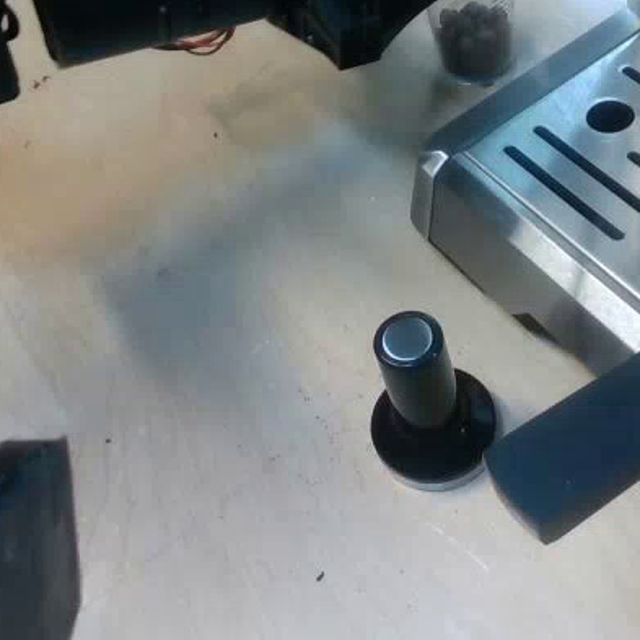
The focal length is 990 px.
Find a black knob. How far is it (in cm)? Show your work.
Position in the image: (432, 427)
Edge pixels: (378, 400), (490, 400)
Size in the image = 490 - 378 = 112 px
Actual size ≈ 4.4 cm
Depth = focal length · actual size / size in the image = 990 · 4.4 / 112 = 38.9 cm
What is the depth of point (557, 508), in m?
0.20
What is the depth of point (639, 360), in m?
0.22
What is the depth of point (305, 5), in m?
0.41
